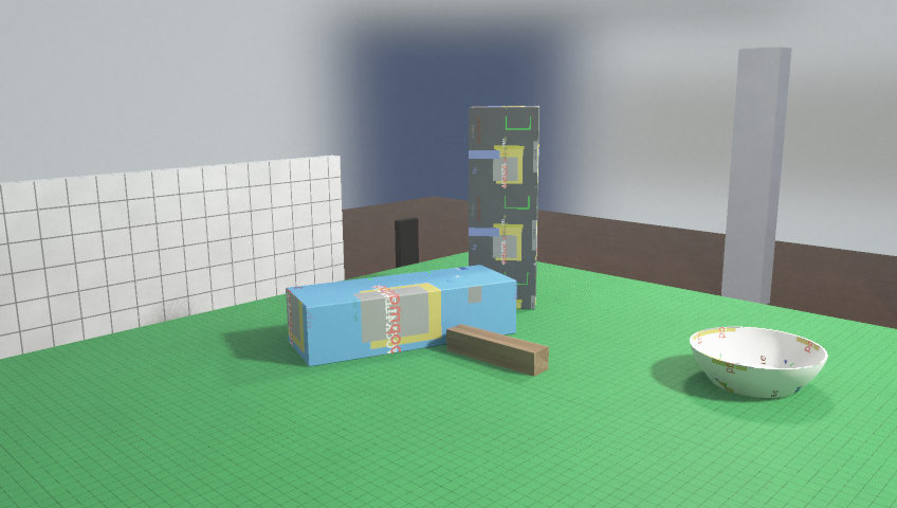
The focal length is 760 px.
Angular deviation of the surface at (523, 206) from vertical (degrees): 0
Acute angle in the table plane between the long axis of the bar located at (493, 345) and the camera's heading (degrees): 48
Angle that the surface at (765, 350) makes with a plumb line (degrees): 33
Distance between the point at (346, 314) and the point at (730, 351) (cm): 30.6
